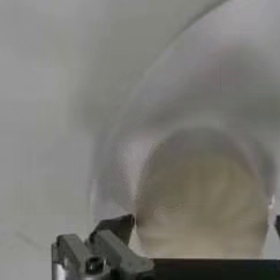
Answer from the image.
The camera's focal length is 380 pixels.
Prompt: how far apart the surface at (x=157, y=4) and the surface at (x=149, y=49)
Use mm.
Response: 30 mm

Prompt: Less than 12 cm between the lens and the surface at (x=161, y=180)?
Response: no

